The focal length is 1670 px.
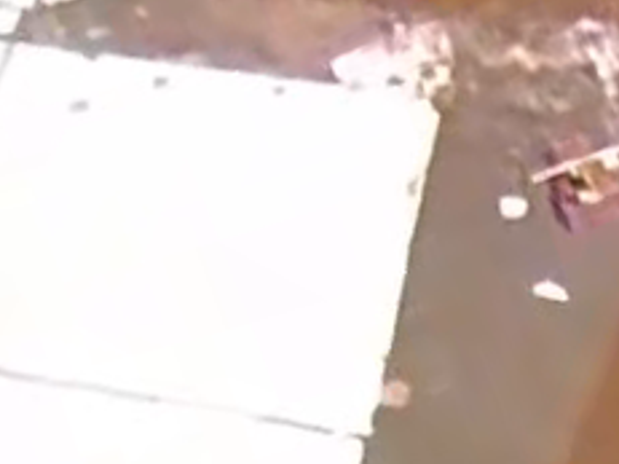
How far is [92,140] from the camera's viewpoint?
1.04 m

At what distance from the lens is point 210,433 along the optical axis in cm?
87.9

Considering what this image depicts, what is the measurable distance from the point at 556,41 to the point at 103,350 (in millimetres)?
381

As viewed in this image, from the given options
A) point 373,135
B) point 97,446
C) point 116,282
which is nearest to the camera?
point 97,446

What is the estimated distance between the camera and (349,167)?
3.393 ft

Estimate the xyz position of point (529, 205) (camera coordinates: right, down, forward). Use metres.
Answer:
(0.129, -0.016, 1.009)

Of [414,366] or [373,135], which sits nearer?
[414,366]

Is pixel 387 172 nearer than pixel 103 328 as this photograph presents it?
No

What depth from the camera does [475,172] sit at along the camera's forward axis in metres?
1.03

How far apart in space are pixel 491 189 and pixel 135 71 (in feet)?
0.80

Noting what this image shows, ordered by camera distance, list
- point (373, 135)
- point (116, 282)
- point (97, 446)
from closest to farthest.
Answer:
point (97, 446)
point (116, 282)
point (373, 135)

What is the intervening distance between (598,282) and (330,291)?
151 mm

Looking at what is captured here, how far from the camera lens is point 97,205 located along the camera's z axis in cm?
99.9

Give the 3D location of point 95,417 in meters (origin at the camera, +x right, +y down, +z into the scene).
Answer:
(-0.113, 0.098, 0.877)

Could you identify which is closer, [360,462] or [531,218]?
[360,462]

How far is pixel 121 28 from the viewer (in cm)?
111.4

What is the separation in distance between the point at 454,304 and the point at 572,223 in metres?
0.10

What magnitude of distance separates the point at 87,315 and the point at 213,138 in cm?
17.3

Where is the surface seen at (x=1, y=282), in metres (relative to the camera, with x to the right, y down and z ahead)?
(-0.174, 0.029, 0.937)

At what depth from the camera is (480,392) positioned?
909 mm

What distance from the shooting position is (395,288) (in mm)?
967

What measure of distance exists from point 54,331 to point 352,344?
16.4 cm

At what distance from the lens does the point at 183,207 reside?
1.00m
